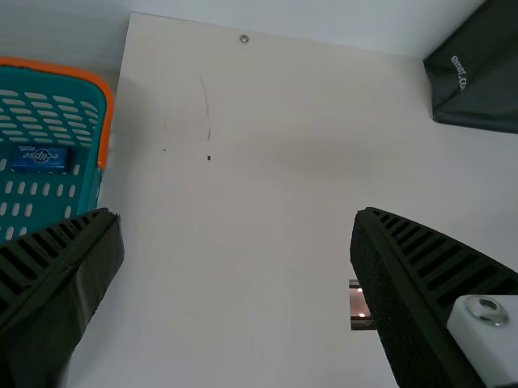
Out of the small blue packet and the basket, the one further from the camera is the small blue packet.
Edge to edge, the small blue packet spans 1.6in.
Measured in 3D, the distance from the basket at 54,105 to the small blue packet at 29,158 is 5.1in.
